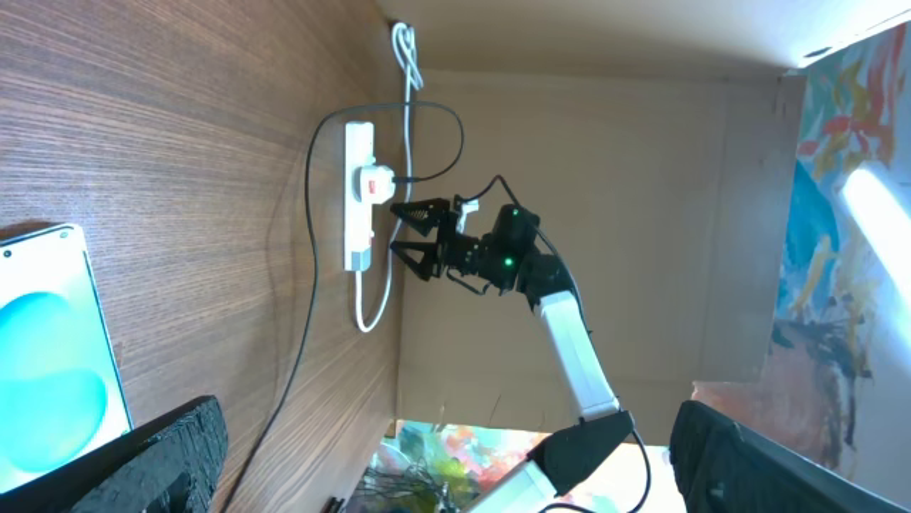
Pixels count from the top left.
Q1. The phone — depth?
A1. 231 mm

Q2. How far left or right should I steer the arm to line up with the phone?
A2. 198 mm left

